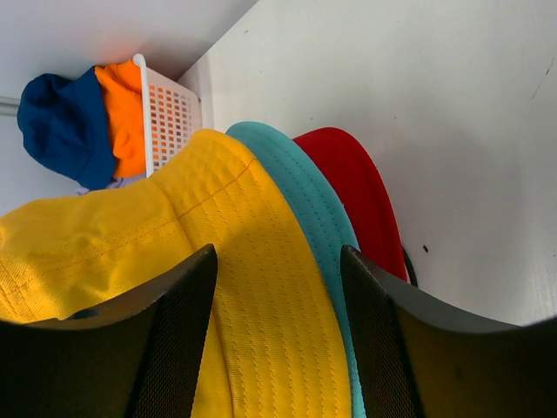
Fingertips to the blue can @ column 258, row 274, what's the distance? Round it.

I'd need a view that shows the blue can, and this one doesn't.

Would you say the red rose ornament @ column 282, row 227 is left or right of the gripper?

I don't see a red rose ornament.

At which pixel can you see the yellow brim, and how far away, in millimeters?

column 235, row 261, 148 millimetres

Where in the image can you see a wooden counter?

This photo doesn't show any wooden counter.

